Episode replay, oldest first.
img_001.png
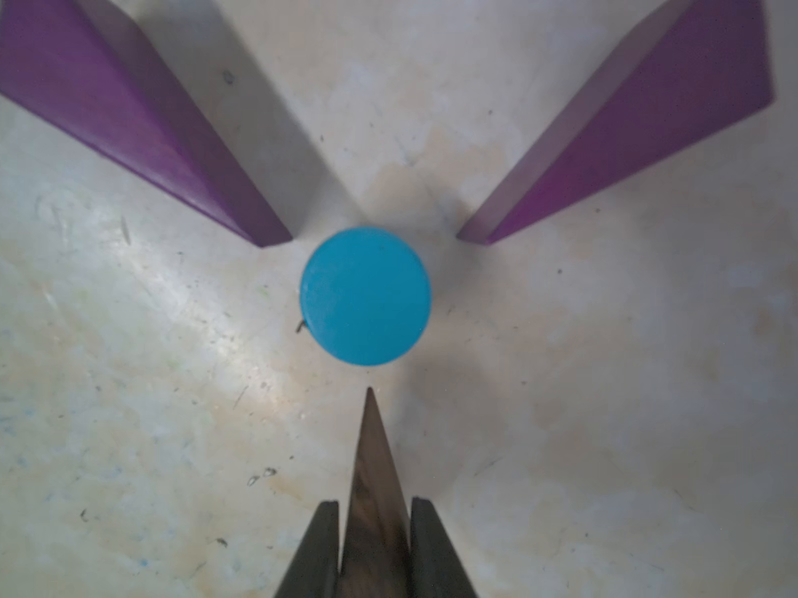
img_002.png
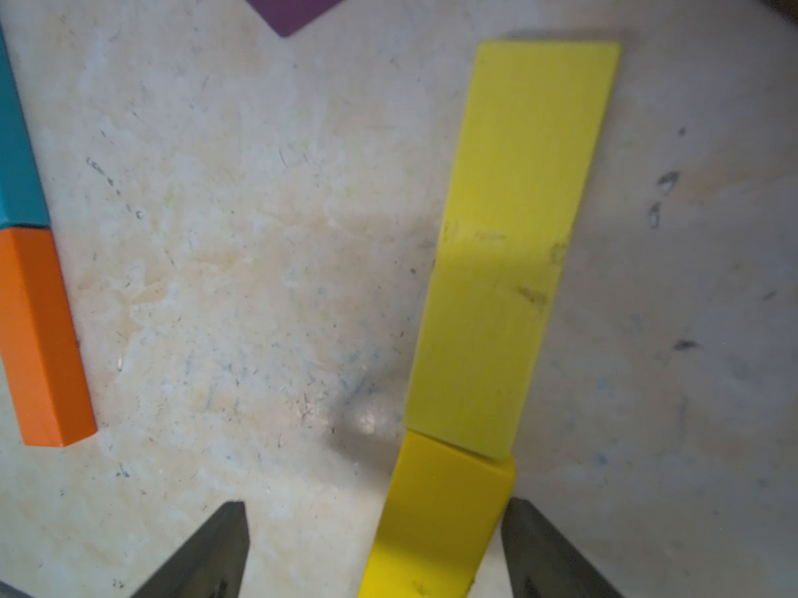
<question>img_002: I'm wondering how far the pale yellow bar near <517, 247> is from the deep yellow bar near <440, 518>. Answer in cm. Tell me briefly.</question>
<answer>7 cm or so.</answer>
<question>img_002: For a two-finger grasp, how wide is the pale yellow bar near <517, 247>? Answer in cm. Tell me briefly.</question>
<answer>Somewhere near 3 cm.</answer>
